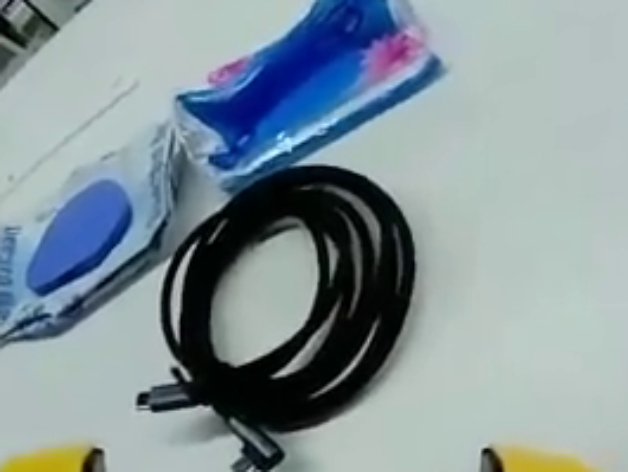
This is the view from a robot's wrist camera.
Depth of the point at x=314, y=15 from the viewer?
24.1 cm
The point at x=389, y=53: more than 50 cm from the lens or not?
No
Straight-line distance, the point at x=572, y=183 to the point at x=441, y=48?
10.6 cm
Can you tell how far the point at x=441, y=48 is from the camera?
22.9 cm
what's the real distance the point at x=401, y=416 to the point at x=389, y=53
17.1 cm
